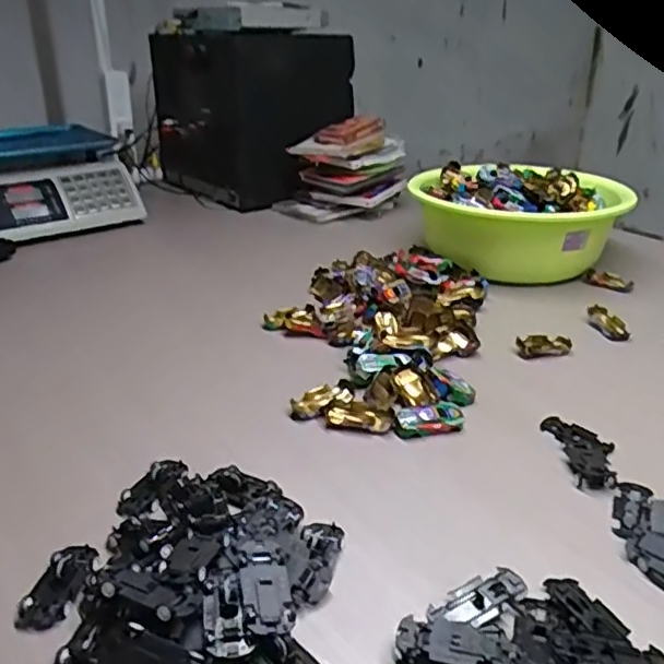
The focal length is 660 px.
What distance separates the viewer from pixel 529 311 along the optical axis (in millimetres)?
844

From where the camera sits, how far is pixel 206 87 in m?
1.247

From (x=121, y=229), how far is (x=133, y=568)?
89.6 centimetres

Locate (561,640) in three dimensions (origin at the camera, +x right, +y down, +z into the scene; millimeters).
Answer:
(132, 177, 379)

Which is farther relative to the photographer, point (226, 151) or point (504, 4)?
point (504, 4)

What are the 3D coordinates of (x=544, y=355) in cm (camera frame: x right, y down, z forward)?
(23.6, 2.6, 73.2)

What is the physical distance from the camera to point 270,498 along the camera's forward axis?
1.655ft

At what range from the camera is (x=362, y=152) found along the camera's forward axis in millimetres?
1140

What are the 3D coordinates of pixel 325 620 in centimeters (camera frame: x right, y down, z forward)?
(-0.4, 18.5, 42.2)

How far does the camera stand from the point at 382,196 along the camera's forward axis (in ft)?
4.035

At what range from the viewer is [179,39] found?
4.131 ft

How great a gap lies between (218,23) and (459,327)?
760 mm

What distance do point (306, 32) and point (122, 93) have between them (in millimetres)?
393

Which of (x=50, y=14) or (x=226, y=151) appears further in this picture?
(x=50, y=14)

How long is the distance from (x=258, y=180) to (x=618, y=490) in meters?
0.930

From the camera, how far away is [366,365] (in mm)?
682

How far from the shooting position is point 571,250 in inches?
34.80

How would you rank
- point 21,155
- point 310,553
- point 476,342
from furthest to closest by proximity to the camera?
point 21,155
point 476,342
point 310,553

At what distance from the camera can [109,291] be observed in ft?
3.828

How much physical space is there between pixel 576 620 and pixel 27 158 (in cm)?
112.3

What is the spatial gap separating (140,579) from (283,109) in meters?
0.978

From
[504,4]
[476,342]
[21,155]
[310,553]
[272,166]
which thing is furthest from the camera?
[504,4]

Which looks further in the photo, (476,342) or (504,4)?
(504,4)
